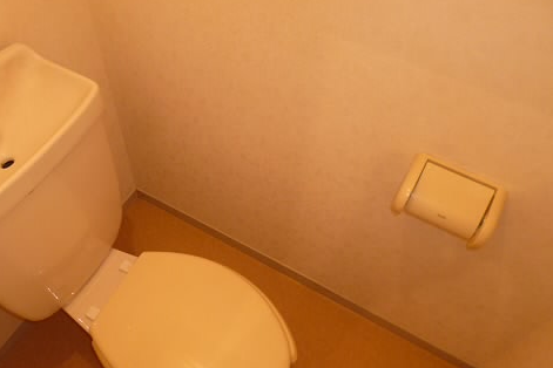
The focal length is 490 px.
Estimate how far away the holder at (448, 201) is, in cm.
92.9
